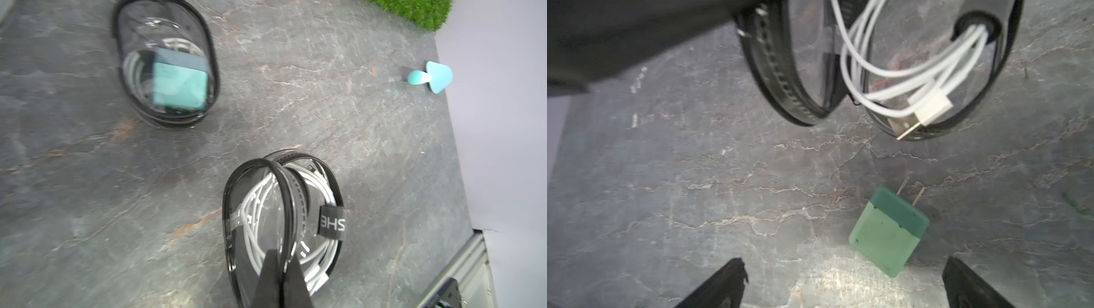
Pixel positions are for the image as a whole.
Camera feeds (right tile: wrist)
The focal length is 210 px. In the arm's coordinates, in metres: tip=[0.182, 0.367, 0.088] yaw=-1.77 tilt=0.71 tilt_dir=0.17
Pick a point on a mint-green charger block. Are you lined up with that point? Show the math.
Mint-green charger block: at (887, 233)
Where the gripper would land if lowered vertically: (867, 245)
Offset right in the image ≈ 0.014 m
Offset up in the image ≈ 0.009 m
Image right, in the arm's axes = (cos(yaw), sin(yaw)) = (cos(-1.77), sin(-1.77)) = (-0.198, -0.980)
Image up, in the arm's axes = (-sin(yaw), cos(yaw)) = (0.980, -0.198)
Move = offset right * image right + offset up * image up = 0.014 * (-0.198, -0.980) + 0.009 * (0.980, -0.198) = (0.006, -0.016) m
Target = tip + move = (0.182, 0.367) + (0.006, -0.016) = (0.188, 0.351) m
Length of the move = sqrt(0.006^2 + (-0.016)^2) = 0.017 m
Lined up (within 0.02 m)? 0.017 < 0.02, so yes
